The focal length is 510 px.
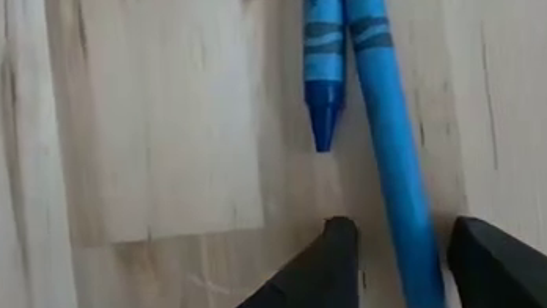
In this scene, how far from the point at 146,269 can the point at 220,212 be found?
1.9cm

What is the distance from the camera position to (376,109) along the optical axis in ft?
0.312

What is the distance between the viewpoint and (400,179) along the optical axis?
9.4 centimetres

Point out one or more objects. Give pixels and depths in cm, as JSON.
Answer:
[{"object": "blue crayon", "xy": [395, 175], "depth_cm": 9.4}]

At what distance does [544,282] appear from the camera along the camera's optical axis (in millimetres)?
69

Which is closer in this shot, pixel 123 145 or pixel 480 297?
pixel 480 297

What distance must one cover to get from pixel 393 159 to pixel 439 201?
0.014 meters

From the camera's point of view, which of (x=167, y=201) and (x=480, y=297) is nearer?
(x=480, y=297)

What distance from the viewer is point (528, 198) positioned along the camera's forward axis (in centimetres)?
9.4

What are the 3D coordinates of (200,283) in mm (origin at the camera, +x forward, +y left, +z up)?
(109, 14, -27)

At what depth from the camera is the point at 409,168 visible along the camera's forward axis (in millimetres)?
94

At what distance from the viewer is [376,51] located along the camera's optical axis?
95 millimetres

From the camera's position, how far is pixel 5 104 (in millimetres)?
116

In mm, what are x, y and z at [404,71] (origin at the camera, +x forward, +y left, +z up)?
(99, -26, 16)

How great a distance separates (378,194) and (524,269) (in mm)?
34

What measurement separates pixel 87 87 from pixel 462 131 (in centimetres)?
7.7

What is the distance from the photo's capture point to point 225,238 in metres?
0.107
